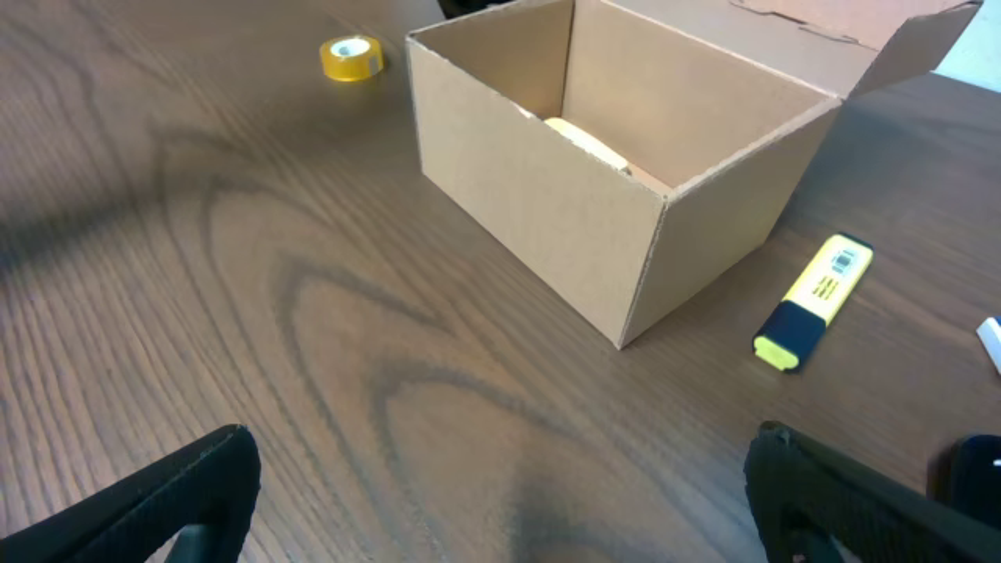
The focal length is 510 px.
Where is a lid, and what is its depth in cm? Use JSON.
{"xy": [850, 46], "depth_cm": 31.1}
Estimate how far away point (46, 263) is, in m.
0.303
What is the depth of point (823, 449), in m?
0.079
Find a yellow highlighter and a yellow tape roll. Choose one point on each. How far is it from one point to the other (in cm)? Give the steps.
Yellow highlighter: pixel (787, 338), depth ≈ 25.3 cm
Yellow tape roll: pixel (349, 53), depth ≈ 45.1 cm
Difference across the image ≈ 36.1 cm
Depth difference = 45.1 − 25.3 = 19.8 cm
Distance = √(difference across the image² + depth difference²) = √(36.1² + 19.8²) = 41.2 cm
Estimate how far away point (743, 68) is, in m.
0.279
